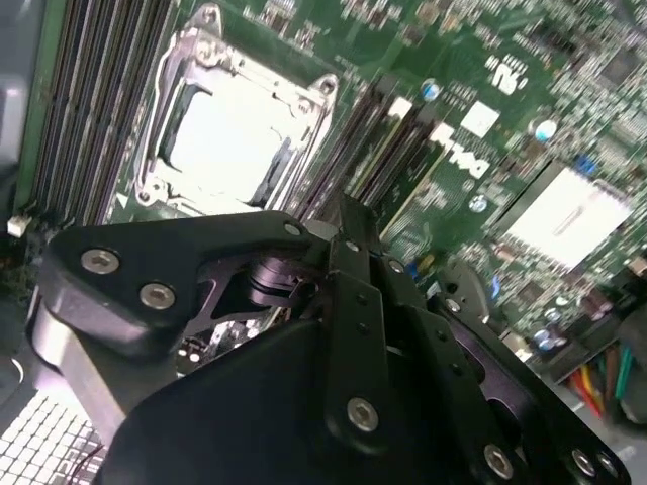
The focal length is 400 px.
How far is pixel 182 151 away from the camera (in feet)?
0.613

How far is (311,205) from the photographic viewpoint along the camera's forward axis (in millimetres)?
204

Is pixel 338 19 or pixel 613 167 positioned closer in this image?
pixel 338 19

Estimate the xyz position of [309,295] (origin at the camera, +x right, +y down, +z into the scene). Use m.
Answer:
(-0.004, 0.017, 0.119)

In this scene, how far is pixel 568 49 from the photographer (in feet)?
0.535

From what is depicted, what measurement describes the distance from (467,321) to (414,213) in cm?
9.3

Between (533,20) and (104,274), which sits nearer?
(104,274)

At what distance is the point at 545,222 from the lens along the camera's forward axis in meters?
0.192

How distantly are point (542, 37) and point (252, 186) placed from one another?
0.460 ft

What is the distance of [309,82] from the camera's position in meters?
0.174

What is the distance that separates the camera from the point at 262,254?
0.108m

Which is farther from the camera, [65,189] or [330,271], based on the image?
[65,189]

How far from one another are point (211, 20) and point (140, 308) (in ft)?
0.459

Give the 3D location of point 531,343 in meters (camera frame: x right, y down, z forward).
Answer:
(0.125, 0.062, 0.238)

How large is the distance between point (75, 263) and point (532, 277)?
0.219 meters

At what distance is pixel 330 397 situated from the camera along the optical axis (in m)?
0.065

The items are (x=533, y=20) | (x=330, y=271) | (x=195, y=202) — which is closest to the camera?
(x=330, y=271)

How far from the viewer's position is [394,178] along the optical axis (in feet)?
0.625

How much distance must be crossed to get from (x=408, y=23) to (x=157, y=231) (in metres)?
0.134

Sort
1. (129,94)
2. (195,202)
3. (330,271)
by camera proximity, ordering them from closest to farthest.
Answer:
(330,271) < (129,94) < (195,202)

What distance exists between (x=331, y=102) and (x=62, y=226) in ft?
0.510

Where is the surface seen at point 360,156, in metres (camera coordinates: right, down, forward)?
(0.018, -0.039, 0.189)

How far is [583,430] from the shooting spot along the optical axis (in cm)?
9.3
